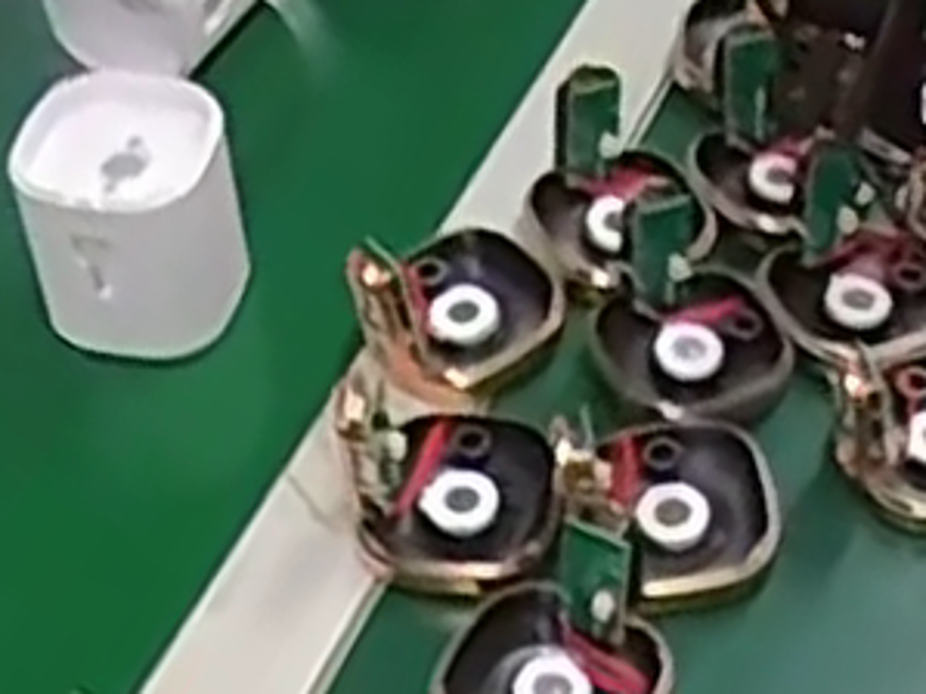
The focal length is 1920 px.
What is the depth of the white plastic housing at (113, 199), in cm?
56.1
